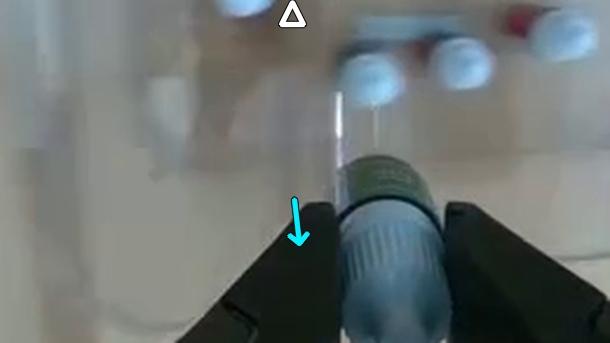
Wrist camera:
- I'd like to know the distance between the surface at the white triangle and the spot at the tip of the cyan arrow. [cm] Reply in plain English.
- The spot at the tip of the cyan arrow lies at a distance from the surface at the white triangle of about 20.9 cm.
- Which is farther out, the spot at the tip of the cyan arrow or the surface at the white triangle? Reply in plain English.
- Of the two, the spot at the tip of the cyan arrow and the surface at the white triangle, the farther is the surface at the white triangle.
